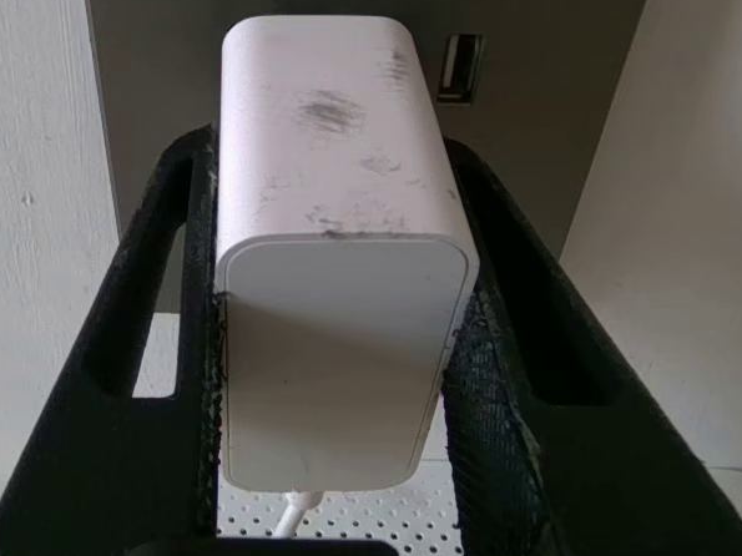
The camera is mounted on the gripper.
width of the white adapter @ x=324, y=142 ... 30 mm
real length of the white adapter @ x=324, y=142 ... 73 mm
deeper object, the white adapter @ x=324, y=142 vs the dark grey wall socket @ x=550, y=31 ... the dark grey wall socket
